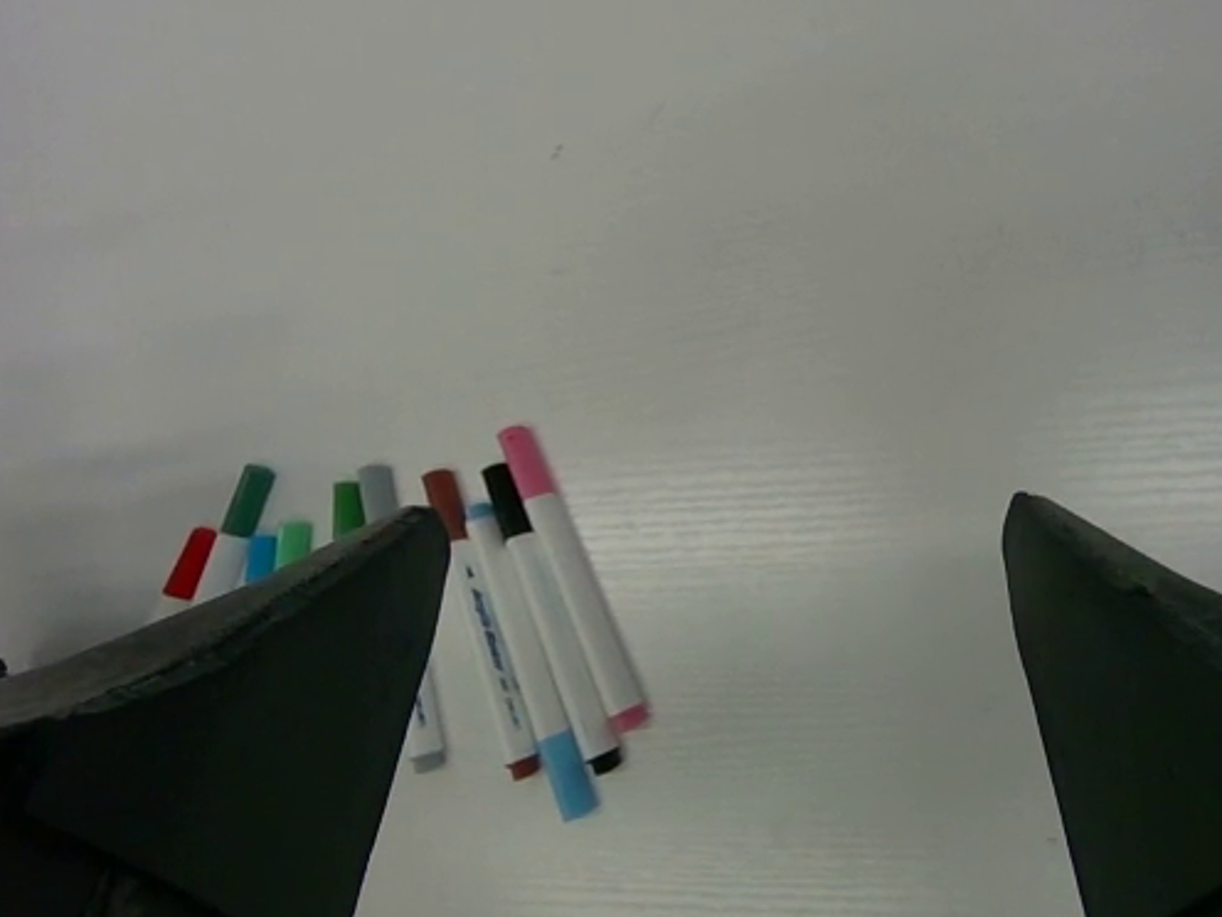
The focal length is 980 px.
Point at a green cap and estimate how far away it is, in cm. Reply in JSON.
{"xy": [254, 481], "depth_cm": 41.4}
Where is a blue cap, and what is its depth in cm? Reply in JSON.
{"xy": [572, 790], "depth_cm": 35.1}
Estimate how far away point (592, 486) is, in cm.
37.0
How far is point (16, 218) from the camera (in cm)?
48.6
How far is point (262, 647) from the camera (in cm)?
9.4
